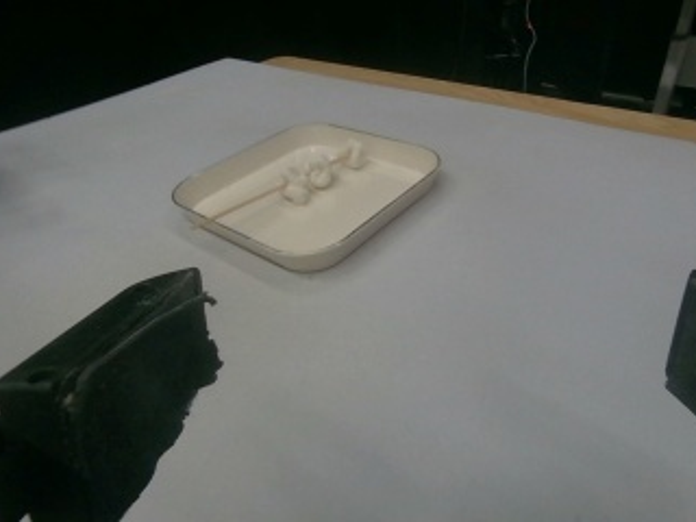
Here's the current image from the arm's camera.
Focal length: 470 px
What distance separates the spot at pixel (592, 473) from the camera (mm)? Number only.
164
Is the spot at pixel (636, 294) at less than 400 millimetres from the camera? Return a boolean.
True
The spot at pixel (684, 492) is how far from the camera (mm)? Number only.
154
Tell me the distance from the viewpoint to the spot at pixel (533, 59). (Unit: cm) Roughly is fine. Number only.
173
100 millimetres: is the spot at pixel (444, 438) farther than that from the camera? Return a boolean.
True
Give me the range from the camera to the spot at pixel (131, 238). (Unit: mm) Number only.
333
